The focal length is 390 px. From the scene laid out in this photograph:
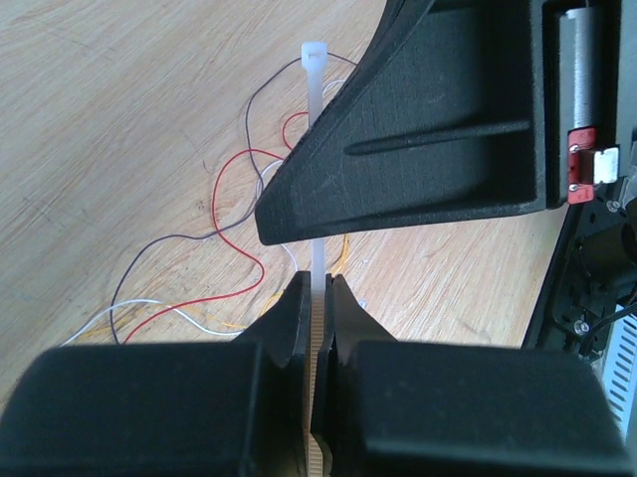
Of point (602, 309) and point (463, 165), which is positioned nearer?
point (463, 165)

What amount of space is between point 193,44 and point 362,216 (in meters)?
0.42

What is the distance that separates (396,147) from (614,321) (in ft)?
1.54

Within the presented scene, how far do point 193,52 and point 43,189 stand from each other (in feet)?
0.72

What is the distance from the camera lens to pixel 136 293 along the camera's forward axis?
339 mm

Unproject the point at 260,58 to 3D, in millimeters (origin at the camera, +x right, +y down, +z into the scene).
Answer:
(-70, -216, 460)

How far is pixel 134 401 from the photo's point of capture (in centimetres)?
3.2

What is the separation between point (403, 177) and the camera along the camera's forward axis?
116 mm

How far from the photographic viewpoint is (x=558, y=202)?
4.26 inches

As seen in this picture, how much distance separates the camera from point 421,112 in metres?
0.11

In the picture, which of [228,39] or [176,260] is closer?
[176,260]

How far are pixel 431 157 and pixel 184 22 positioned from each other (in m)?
0.45

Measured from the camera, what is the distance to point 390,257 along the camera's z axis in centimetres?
40.7

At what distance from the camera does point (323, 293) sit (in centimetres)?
11.9

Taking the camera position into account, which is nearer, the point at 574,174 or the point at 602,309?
the point at 574,174

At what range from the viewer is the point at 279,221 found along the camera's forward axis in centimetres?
11.6

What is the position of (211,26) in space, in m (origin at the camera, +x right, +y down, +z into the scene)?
(-0.128, -0.254, 0.460)

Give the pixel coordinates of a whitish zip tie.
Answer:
[314,70]
